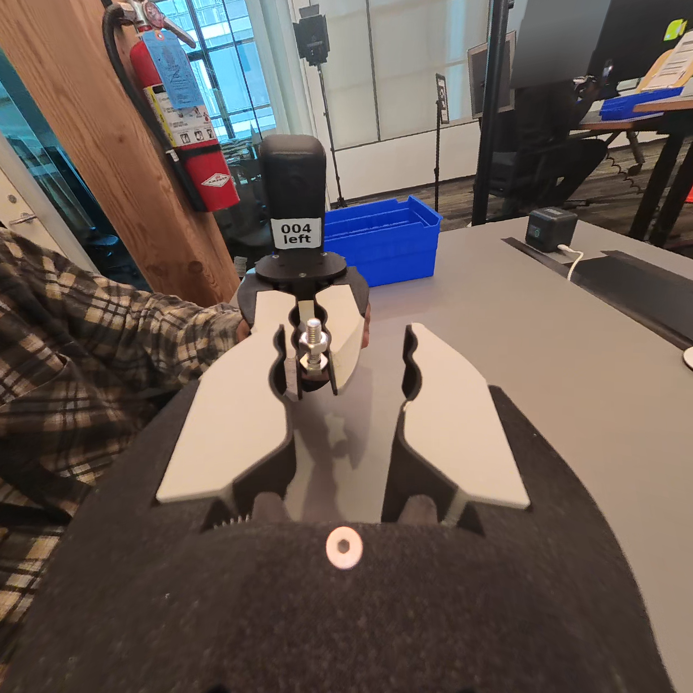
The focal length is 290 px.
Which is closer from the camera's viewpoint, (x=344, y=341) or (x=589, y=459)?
(x=344, y=341)

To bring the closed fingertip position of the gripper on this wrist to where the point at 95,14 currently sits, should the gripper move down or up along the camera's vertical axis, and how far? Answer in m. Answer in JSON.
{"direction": "up", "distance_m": 0.577}

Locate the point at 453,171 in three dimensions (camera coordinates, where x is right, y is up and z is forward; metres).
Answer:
(1.706, 2.782, 4.636)

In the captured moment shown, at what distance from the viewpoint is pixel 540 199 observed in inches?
88.00

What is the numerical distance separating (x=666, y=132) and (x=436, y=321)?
2078 mm

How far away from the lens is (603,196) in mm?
2960

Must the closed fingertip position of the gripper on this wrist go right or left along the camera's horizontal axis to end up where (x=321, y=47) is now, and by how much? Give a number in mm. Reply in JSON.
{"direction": "left", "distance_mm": 228}

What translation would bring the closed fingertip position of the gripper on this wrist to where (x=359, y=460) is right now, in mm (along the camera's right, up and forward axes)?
(12, -113, 120)

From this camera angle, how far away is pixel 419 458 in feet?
0.224

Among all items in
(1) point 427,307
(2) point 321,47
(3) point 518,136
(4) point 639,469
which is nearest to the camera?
(4) point 639,469

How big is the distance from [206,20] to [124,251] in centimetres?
301.0

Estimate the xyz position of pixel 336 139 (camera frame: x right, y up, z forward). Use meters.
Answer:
(-0.153, 3.080, 4.318)

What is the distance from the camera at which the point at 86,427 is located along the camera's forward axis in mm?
308

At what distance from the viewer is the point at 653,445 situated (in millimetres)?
232

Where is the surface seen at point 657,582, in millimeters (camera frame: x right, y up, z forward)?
(182, -138, 170)

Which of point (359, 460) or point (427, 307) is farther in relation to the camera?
point (427, 307)

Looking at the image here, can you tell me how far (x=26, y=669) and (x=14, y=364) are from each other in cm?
34.9

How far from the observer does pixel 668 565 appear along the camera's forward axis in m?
0.175

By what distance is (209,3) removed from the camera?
336.7 centimetres

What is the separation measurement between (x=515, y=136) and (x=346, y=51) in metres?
3.316

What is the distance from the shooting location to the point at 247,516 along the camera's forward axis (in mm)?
67

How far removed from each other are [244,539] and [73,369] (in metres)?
0.382

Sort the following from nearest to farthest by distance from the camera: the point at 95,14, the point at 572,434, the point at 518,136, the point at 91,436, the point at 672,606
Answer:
the point at 672,606 → the point at 572,434 → the point at 91,436 → the point at 95,14 → the point at 518,136

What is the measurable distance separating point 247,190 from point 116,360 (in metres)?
2.765

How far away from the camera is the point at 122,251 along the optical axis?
9.487 ft

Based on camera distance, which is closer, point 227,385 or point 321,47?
point 227,385

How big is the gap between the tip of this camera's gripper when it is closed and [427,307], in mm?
337
